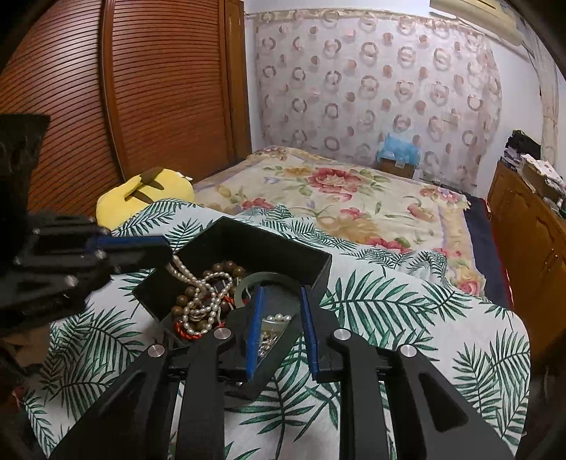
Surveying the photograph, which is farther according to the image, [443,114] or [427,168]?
[427,168]

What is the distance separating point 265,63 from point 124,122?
165.9cm

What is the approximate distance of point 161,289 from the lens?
181 mm

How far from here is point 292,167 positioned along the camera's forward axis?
1.18 metres

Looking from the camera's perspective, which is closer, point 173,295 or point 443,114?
point 173,295

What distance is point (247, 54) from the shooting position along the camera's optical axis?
1.55 meters

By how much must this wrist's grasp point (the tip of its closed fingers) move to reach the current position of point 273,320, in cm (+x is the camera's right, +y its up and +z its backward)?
(-0.8, -3.1, -4.1)

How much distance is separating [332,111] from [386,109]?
0.49 m

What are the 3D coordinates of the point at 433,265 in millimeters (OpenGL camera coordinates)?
(394, -70, -463)

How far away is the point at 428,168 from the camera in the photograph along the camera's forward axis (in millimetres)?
1522

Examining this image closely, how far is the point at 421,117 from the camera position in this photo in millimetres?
1335

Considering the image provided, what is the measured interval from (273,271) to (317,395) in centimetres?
12.9

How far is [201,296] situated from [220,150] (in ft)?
3.89

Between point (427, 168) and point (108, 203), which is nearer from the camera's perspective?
point (108, 203)

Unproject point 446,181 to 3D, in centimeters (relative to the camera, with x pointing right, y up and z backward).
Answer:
(144.9, 50.1, -146.8)

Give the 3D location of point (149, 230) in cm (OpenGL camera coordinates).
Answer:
(-22.3, 1.4, -32.0)

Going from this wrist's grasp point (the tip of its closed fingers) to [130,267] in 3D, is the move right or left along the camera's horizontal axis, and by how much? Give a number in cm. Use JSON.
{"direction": "left", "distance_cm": 9.0}

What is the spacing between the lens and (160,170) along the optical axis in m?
0.64

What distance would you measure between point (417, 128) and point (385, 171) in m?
0.53

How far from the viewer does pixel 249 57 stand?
5.180 ft

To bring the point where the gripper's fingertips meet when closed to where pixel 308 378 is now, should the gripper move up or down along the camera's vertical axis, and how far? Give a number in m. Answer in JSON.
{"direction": "down", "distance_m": 0.076}

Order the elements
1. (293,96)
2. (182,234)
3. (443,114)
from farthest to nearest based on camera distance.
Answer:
(293,96) → (443,114) → (182,234)

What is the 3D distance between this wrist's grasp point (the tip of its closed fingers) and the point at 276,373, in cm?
7.8

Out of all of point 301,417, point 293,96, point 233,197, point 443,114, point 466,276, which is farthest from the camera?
point 293,96

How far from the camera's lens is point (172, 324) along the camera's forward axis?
7.32 inches

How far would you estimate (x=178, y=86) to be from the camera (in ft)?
2.48

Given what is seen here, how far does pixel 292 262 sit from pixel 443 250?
2.365 feet
